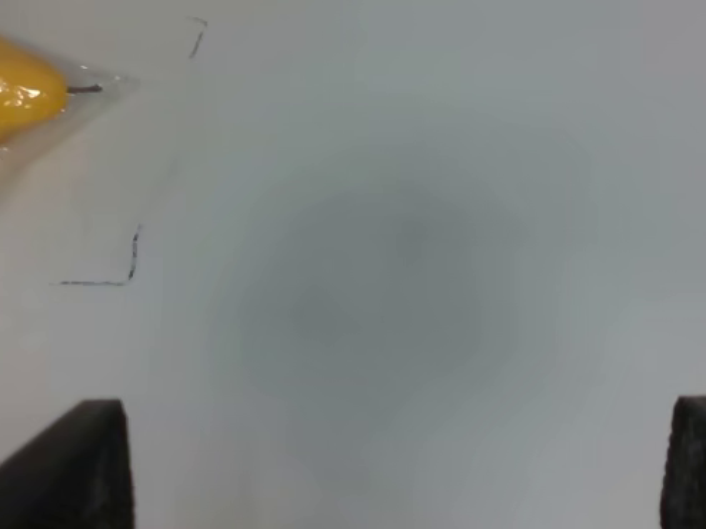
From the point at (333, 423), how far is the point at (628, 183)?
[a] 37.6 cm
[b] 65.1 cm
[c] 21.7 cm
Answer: [c]
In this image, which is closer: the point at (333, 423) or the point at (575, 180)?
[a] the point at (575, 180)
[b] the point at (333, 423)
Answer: [b]
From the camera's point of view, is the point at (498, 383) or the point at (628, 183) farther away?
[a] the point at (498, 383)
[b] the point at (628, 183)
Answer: [b]
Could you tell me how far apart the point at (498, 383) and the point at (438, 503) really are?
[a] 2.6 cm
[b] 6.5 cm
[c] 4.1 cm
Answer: [b]
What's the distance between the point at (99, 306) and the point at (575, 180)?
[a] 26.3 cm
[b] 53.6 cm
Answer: [a]
